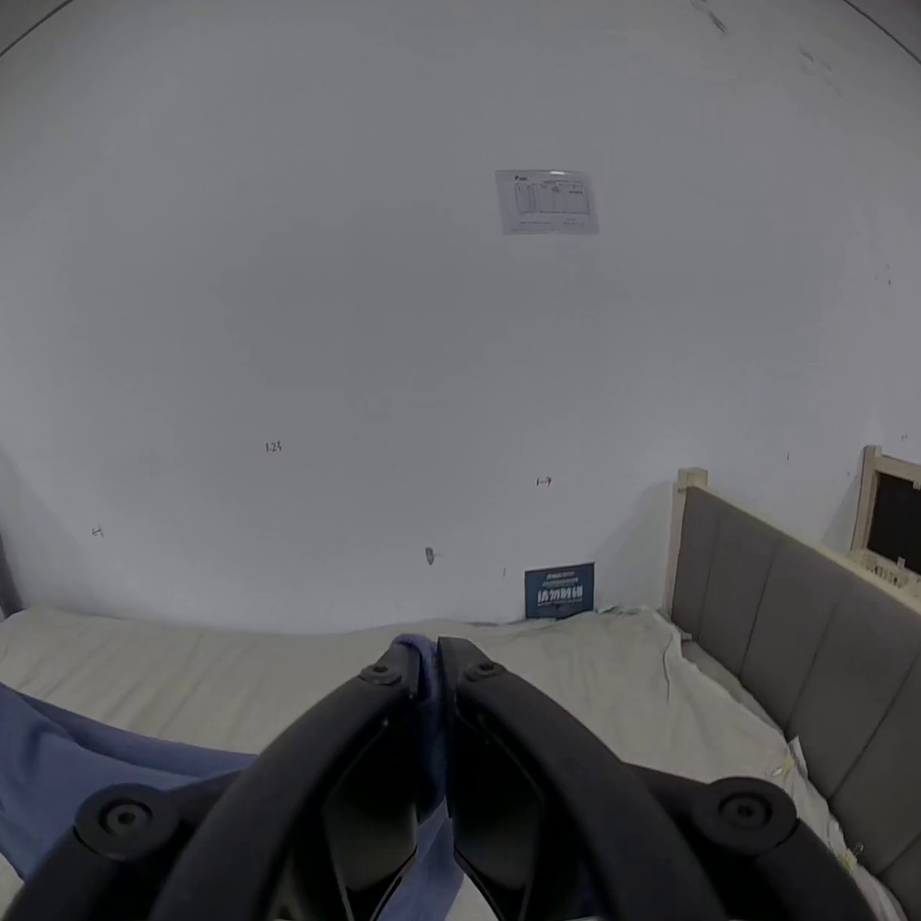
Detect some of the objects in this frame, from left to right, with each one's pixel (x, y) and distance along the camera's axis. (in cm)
- white paper sheet: [531, 201]; 83.2 cm
- dark blue sign: [562, 592]; 99.9 cm

